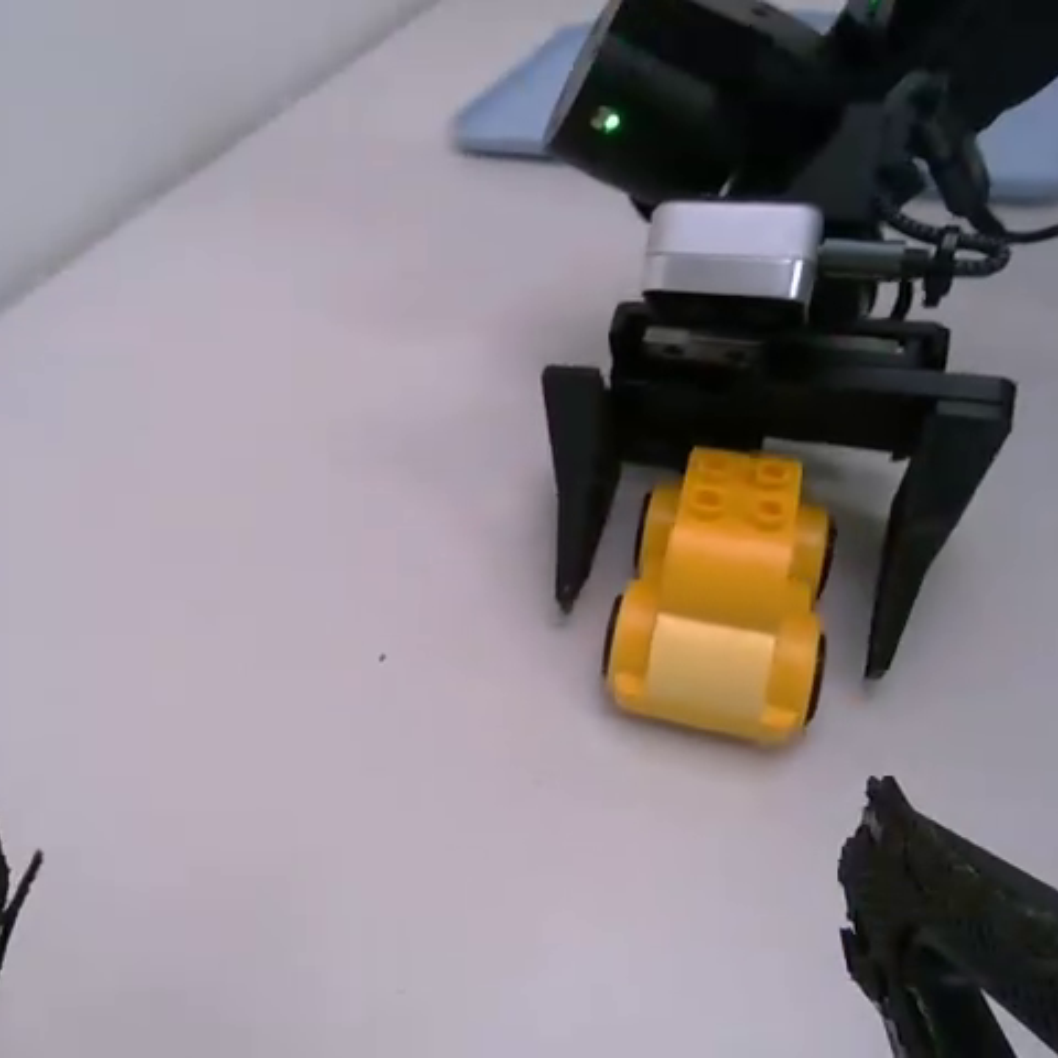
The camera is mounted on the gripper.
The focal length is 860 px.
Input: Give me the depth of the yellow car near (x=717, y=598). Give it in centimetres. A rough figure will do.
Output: 24
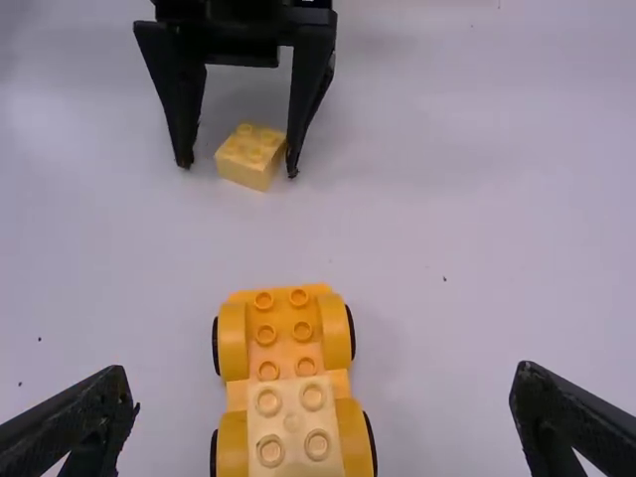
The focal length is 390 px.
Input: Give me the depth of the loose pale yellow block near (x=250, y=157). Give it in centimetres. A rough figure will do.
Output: 23
